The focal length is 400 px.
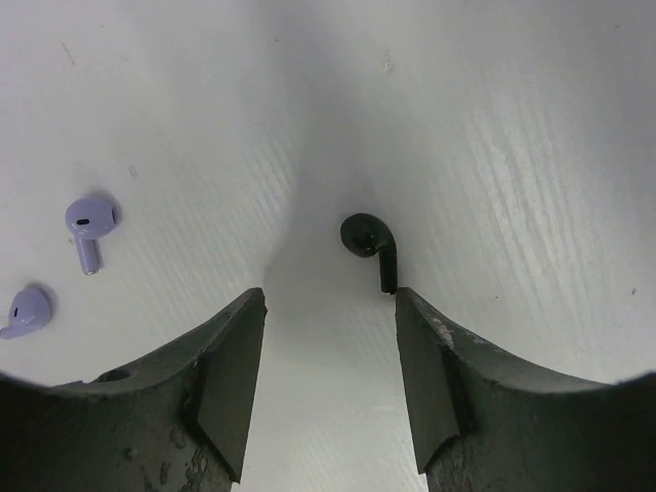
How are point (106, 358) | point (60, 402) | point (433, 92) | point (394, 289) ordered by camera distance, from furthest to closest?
point (106, 358)
point (394, 289)
point (433, 92)
point (60, 402)

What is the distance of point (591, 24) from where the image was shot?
0.115 metres

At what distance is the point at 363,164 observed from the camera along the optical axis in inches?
5.36

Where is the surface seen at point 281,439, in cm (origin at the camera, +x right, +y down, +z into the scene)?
(-2.4, 8.8, 18.1)

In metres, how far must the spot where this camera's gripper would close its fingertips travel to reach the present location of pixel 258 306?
0.026

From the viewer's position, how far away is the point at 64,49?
0.137m

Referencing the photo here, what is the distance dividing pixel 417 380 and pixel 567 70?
0.102m

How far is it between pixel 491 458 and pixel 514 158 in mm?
97

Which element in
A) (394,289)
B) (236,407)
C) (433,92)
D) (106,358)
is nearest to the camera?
(236,407)

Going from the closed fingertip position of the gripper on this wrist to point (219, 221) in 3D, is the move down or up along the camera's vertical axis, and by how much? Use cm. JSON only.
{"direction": "up", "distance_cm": 2.8}

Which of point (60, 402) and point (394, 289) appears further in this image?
point (394, 289)

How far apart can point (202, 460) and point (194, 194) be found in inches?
3.77

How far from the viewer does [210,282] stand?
15.9cm

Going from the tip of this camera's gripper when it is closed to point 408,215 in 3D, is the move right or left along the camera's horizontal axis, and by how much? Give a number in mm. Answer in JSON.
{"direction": "right", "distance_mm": 28}

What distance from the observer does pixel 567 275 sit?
0.458 ft

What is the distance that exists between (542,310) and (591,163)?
53 millimetres

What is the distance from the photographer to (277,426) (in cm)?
17.9

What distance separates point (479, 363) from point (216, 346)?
0.057 m

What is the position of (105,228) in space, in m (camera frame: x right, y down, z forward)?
(-0.086, -0.006, 0.150)

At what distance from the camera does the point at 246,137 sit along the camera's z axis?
0.138 metres

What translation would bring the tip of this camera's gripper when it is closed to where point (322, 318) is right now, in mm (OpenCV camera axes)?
(-2, 10, 9)

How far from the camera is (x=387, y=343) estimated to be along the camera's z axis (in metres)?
0.158

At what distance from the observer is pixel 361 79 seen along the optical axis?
5.02 inches

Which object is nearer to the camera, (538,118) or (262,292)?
(538,118)

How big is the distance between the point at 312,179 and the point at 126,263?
8.5 cm

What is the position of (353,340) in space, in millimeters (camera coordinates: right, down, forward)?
(8, 38, 160)

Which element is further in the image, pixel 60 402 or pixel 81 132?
pixel 81 132
